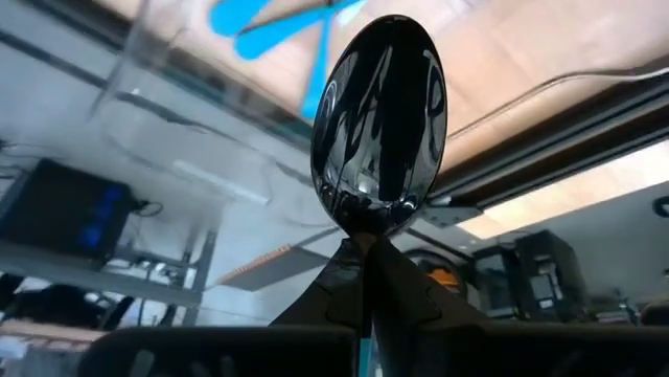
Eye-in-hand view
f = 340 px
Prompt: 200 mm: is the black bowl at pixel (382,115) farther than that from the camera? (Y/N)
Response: N

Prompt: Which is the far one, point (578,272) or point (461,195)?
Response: Point (578,272)

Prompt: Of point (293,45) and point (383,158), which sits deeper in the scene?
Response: Point (293,45)

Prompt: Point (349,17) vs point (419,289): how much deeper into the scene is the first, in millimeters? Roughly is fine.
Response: Approx. 155 mm

